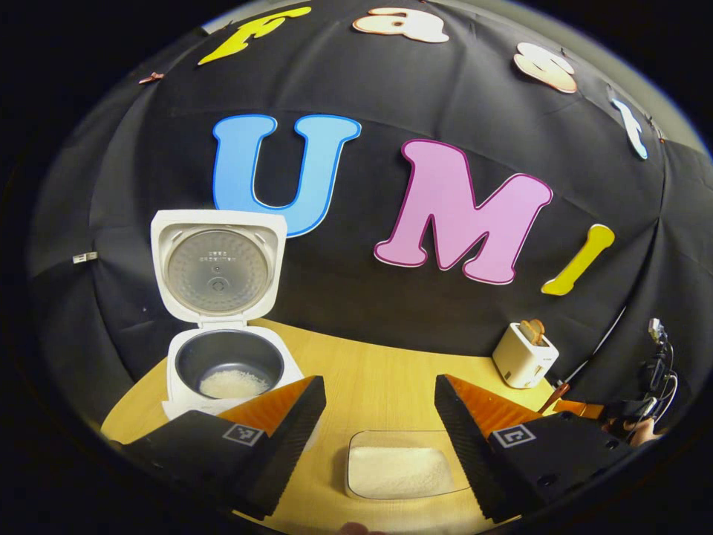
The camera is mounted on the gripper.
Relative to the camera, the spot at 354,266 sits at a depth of 21in.
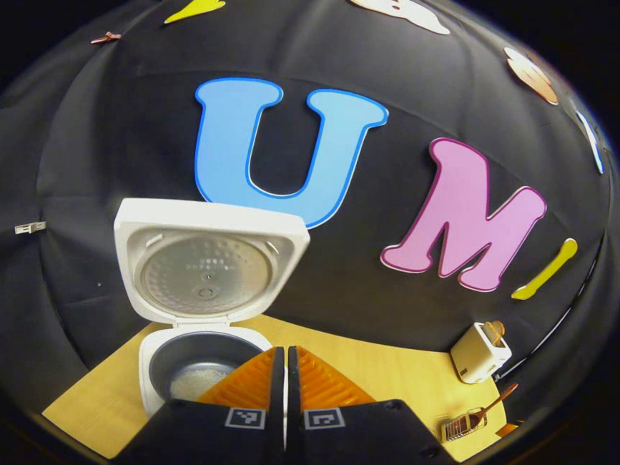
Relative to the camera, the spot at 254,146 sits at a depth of 14in.
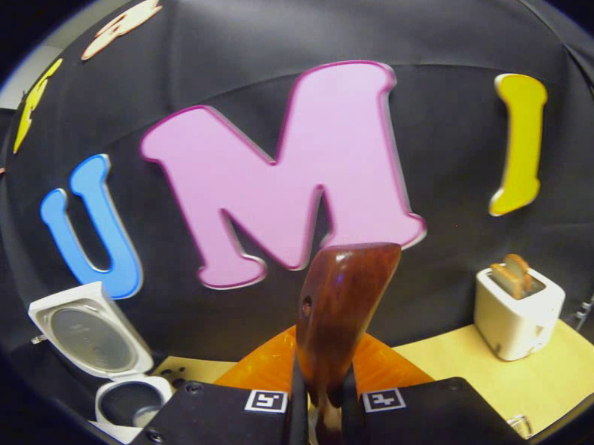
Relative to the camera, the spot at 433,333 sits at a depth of 18in.
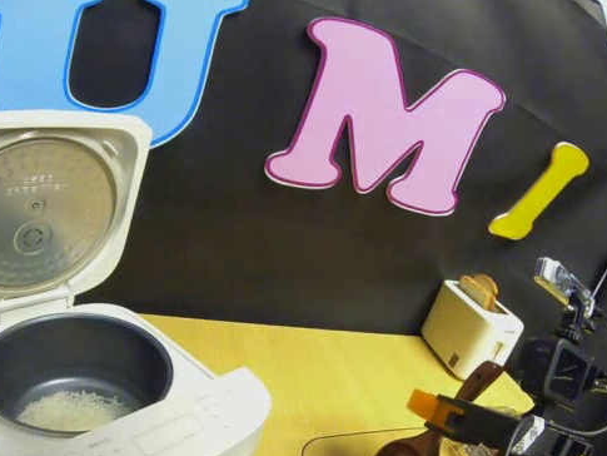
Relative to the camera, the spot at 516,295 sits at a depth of 35in.
